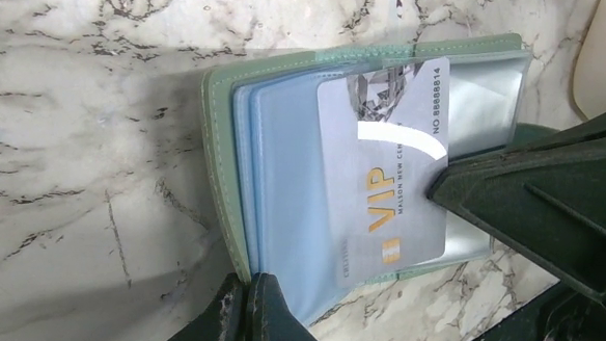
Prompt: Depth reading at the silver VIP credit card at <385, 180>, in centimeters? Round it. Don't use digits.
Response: Seventeen centimetres.

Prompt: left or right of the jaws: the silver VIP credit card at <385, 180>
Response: Right.

